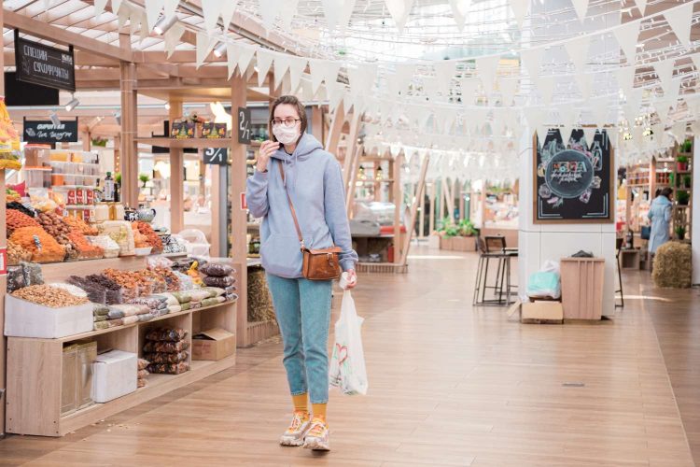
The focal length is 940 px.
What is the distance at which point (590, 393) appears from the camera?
5.97 meters

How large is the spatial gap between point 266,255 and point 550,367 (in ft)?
11.0

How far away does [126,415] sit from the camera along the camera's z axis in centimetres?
524

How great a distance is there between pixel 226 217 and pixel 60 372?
209 inches

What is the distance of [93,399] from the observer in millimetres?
5105

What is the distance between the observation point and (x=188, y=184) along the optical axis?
2162 centimetres

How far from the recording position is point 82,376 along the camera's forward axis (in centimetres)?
499

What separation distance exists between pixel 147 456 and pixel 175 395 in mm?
1487

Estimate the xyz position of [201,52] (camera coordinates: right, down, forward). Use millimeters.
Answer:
(-1010, -1226, 6367)

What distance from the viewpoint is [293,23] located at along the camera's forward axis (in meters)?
6.91

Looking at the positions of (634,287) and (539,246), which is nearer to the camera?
(539,246)

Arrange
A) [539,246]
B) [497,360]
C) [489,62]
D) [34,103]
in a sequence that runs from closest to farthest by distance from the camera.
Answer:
1. [489,62]
2. [497,360]
3. [34,103]
4. [539,246]

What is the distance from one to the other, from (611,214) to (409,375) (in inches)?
183

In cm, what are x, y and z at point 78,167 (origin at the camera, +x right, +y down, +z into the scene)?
(-210, -51, 728)

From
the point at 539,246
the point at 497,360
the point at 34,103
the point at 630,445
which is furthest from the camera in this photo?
the point at 539,246

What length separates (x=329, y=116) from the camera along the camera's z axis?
14.1m

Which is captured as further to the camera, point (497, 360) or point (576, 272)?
point (576, 272)

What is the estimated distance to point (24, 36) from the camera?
928cm

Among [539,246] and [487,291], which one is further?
[487,291]

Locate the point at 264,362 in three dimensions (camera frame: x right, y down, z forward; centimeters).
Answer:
(-65, 98, 711)

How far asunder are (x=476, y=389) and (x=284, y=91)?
149 inches

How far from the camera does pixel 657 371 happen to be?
687 cm

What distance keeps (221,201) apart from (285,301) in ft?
23.9
